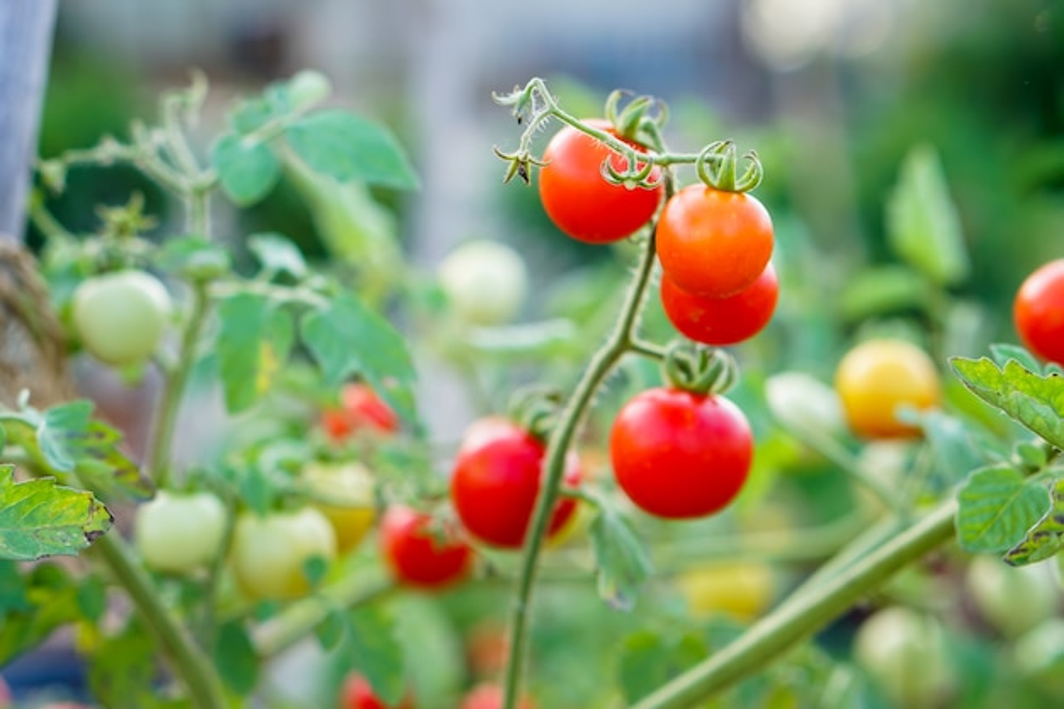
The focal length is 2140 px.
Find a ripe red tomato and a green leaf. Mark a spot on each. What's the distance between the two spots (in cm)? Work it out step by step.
Ripe red tomato: at (680, 453), depth ≈ 45.4 cm
Green leaf: at (927, 220), depth ≈ 65.1 cm
Offset in the image plane ≈ 10.8 cm
Depth offset = 65.1 − 45.4 = 19.7 cm
Distance = √(offset in the image plane² + depth offset²) = √(10.8² + 19.7²) = 22.5 cm
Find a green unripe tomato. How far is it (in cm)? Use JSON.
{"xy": [279, 551], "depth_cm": 54.8}
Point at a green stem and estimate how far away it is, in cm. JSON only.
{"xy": [177, 388], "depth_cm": 55.9}
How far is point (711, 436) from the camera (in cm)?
45.7
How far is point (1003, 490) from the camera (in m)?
0.43
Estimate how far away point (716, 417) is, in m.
0.46
